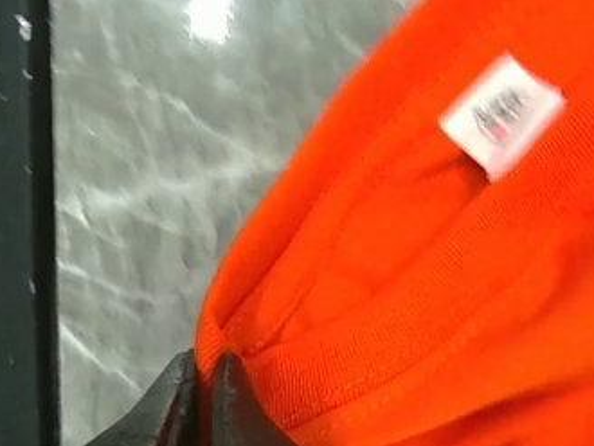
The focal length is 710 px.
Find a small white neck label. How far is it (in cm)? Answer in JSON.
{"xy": [499, 115], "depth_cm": 18.3}
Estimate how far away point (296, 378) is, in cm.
18.1
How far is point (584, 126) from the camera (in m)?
0.175
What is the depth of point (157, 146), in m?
0.211
